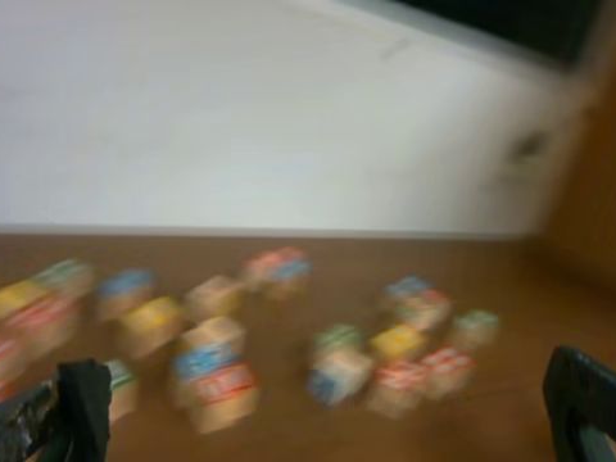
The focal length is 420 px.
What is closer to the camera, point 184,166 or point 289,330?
point 289,330

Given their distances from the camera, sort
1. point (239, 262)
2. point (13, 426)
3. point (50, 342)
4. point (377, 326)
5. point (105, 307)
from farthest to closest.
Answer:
point (239, 262) → point (377, 326) → point (105, 307) → point (50, 342) → point (13, 426)

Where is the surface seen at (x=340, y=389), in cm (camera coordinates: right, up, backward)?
(3.0, -14.5, -38.0)

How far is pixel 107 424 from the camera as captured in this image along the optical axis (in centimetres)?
9.4

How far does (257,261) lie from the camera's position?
1.757 ft

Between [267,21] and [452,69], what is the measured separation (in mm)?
349

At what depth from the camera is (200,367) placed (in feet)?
1.111

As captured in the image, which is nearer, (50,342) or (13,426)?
(13,426)

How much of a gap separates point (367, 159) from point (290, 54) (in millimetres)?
228

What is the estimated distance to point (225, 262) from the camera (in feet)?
1.863

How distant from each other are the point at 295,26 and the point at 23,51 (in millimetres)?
332

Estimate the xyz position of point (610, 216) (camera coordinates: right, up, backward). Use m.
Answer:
(0.660, 0.032, -0.893)

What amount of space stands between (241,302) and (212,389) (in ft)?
0.546

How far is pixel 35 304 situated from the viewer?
0.361 metres

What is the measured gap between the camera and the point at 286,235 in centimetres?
69.7

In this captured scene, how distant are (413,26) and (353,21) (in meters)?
0.112

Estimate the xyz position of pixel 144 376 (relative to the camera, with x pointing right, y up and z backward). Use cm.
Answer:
(-13.9, -12.4, -35.5)

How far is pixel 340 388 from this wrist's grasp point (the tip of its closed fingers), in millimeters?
306

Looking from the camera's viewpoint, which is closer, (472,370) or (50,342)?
(50,342)

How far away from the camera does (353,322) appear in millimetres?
500

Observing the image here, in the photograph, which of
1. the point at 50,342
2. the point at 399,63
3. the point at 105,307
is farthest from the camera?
the point at 399,63

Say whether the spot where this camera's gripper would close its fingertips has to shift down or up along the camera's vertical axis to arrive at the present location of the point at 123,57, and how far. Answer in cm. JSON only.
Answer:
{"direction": "up", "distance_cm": 24.6}

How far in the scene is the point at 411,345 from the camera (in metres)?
0.431

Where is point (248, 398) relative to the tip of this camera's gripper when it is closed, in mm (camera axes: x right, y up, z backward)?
(-49, -102, -243)

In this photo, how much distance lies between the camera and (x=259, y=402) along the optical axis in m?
0.357

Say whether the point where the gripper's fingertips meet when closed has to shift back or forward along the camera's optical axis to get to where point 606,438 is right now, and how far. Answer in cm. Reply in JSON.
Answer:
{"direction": "back", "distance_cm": 2.1}
